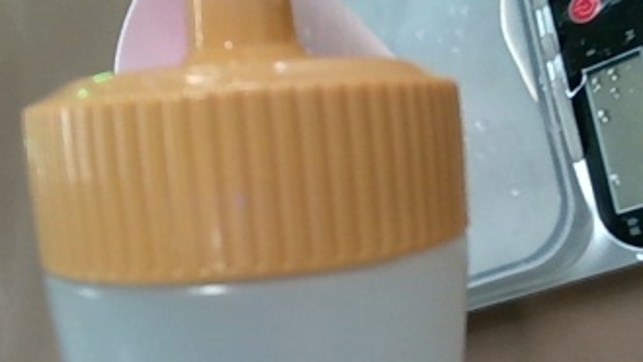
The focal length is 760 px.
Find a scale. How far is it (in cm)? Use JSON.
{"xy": [565, 12], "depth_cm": 27.0}
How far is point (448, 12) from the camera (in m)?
0.279
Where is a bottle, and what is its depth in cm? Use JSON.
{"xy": [253, 208], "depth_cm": 7.5}
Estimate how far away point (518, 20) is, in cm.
26.5
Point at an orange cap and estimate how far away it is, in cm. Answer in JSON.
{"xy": [260, 159], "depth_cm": 7.4}
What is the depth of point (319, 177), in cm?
7.5
